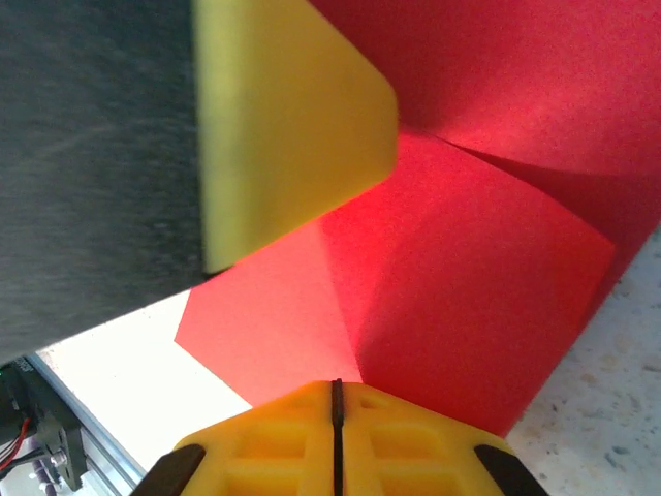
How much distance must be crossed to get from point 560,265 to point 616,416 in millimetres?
29

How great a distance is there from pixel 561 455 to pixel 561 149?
0.059 metres

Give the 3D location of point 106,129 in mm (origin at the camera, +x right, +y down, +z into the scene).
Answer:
(-22, -12, 40)

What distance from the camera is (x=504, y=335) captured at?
0.078m

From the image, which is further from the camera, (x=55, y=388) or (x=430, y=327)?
(x=55, y=388)

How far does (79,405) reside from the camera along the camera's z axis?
27.7 cm

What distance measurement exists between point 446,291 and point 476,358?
0.015m

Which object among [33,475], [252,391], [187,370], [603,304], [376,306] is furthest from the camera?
[33,475]

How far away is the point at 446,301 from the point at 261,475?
0.049m

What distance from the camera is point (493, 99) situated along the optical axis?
71 mm

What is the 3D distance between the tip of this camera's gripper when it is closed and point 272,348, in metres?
0.037

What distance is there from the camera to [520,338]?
0.077 metres

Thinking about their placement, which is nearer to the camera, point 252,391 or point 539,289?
point 539,289

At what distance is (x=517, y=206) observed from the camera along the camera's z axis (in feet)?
0.237

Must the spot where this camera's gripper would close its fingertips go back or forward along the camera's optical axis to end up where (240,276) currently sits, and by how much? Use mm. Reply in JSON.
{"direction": "forward", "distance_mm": 33}

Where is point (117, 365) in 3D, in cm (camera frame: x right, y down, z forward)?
(-11.4, 6.0, 21.3)

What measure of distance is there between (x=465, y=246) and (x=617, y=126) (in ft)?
0.102

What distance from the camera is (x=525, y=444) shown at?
83 millimetres

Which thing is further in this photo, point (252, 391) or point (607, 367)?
point (252, 391)

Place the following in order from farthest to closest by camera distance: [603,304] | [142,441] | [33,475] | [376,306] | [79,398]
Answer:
[33,475]
[79,398]
[142,441]
[376,306]
[603,304]

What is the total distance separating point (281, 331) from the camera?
12.0 centimetres

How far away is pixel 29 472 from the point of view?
0.366m

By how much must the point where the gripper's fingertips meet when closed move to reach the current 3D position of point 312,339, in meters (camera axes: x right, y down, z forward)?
(-0.007, -0.010, 0.019)

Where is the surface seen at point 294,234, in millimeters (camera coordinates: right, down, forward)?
(-10, -5, 107)

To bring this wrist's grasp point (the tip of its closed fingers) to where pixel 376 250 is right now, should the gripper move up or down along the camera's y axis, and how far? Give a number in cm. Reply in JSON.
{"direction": "up", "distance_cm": 3.5}

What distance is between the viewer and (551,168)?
6.8cm

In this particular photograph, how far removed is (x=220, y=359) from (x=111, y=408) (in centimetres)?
13.9
